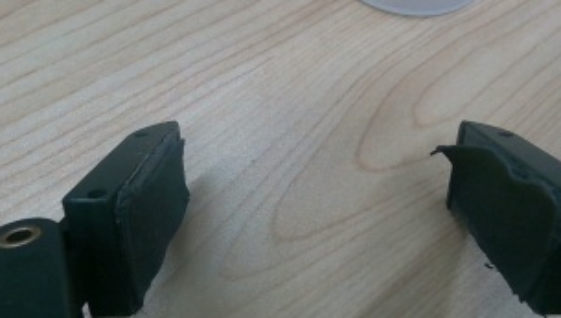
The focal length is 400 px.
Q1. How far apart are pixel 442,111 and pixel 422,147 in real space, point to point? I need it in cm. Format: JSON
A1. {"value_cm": 1.5}

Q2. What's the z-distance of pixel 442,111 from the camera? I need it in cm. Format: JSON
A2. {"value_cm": 11.9}

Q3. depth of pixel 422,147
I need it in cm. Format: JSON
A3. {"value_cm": 11.3}

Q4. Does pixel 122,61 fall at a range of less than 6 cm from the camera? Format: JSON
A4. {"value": false}

